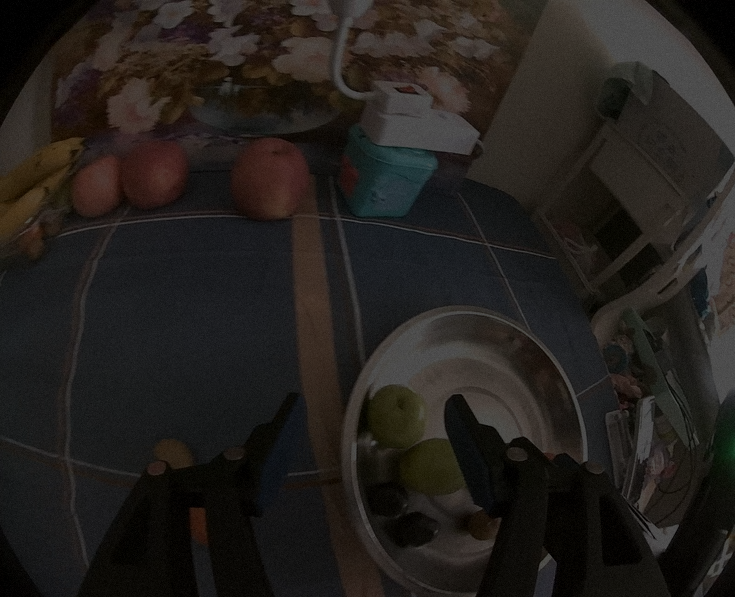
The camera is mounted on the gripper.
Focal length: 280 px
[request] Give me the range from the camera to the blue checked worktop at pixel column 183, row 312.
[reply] approx. 17.4 centimetres
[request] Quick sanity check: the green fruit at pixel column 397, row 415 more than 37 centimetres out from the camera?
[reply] no
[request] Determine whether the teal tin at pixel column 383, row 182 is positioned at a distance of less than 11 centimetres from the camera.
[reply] no
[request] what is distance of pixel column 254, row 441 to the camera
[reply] approx. 8.0 centimetres
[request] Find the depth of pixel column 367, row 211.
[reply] approx. 28.1 centimetres
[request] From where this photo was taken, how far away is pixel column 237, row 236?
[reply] approx. 22.1 centimetres
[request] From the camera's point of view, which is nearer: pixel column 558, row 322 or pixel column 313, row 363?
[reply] pixel column 313, row 363
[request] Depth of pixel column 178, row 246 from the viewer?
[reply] approx. 19.7 centimetres
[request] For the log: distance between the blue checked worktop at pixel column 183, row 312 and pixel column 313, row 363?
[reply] approx. 10.6 centimetres
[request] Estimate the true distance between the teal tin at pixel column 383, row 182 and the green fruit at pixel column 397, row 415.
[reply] approx. 21.2 centimetres
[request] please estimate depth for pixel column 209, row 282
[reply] approx. 19.2 centimetres
